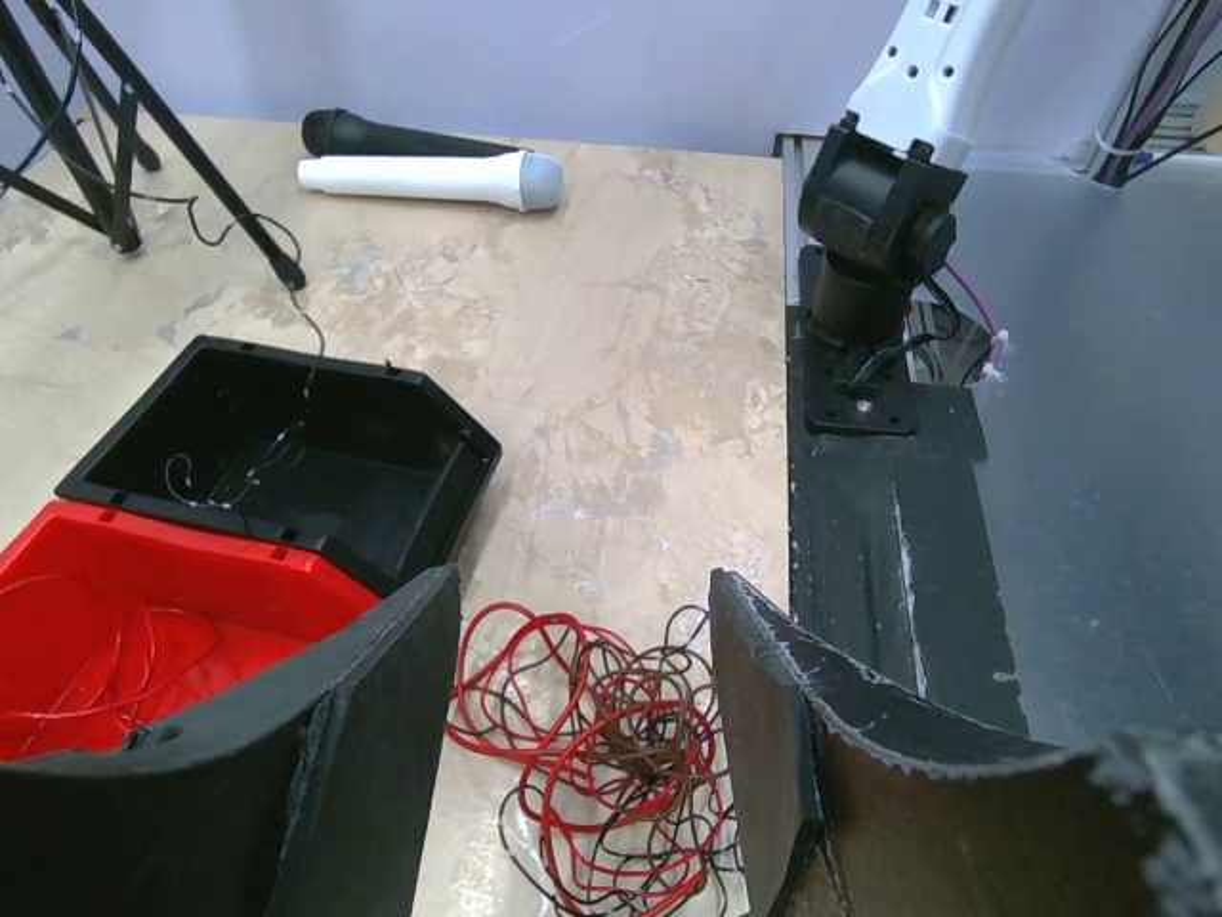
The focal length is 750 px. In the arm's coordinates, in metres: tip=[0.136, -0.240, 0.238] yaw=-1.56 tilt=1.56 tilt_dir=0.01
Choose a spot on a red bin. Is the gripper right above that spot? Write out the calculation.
Red bin: at (115, 633)
Where the gripper would land: (611, 867)
Gap right in the image ≈ -0.259 m
Gap up in the image ≈ 0.109 m
Image right, in the arm's axes = (cos(yaw), sin(yaw)) = (cos(-1.56), sin(-1.56)) = (0.011, -1.000)
Image up, in the arm's axes = (-sin(yaw), cos(yaw)) = (1.000, 0.011)
Move = gap right × image right + gap up × image up = -0.259 × (0.011, -1.000) + 0.109 × (1.000, 0.011) = (0.106, 0.260) m
Goal = tip + move = (0.136, -0.240) + (0.106, 0.260) = (0.242, 0.020) m
Length of the move = √(0.106² + 0.260²) = 0.281 m
Lined up (within 0.02 m)? 0.281 ≥ 0.02, so no
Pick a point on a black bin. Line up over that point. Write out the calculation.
Black bin: at (289, 461)
Where the gripper would land: (611, 867)
Gap right in the image ≈ -0.202 m
Gap up in the image ≈ 0.228 m
Image right, in the arm's axes = (cos(yaw), sin(yaw)) = (cos(-1.56), sin(-1.56)) = (0.011, -1.000)
Image up, in the arm's axes = (-sin(yaw), cos(yaw)) = (1.000, 0.011)
Move = gap right × image right + gap up × image up = -0.202 × (0.011, -1.000) + 0.228 × (1.000, 0.011) = (0.226, 0.205) m
Goal = tip + move = (0.136, -0.240) + (0.226, 0.205) = (0.362, -0.035) m
Length of the move = √(0.226² + 0.205²) = 0.305 m
Lined up to begin with (within 0.02 m)? 0.305 ≥ 0.02, so no
